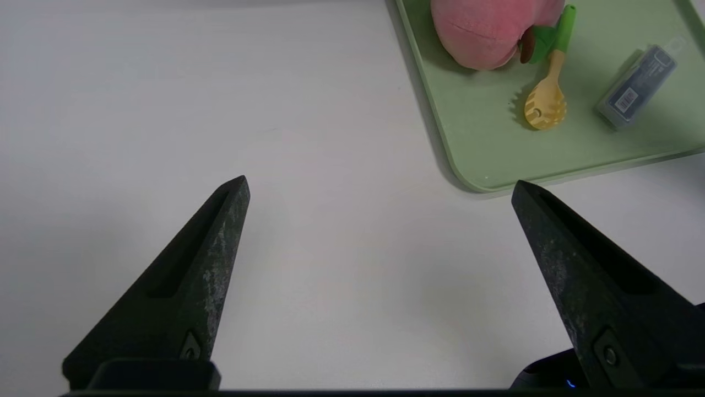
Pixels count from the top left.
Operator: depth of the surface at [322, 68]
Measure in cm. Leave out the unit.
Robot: 32.6
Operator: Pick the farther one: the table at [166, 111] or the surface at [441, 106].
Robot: surface at [441, 106]
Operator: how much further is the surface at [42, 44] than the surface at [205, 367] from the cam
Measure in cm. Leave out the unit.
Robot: 22.4
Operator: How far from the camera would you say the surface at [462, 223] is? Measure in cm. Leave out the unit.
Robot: 30.9
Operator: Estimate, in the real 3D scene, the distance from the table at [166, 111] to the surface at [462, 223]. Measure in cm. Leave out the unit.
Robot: 26.6
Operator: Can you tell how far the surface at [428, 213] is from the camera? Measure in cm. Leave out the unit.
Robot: 30.5
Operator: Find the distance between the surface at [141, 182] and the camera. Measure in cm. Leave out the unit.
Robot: 27.0
